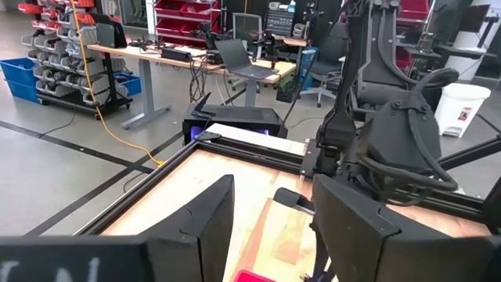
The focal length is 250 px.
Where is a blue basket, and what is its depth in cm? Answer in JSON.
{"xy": [18, 67], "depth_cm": 289.8}
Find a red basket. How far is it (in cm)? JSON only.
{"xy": [193, 15], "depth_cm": 484.3}
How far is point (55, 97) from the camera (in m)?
2.942
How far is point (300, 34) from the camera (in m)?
4.494
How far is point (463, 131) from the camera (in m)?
3.122
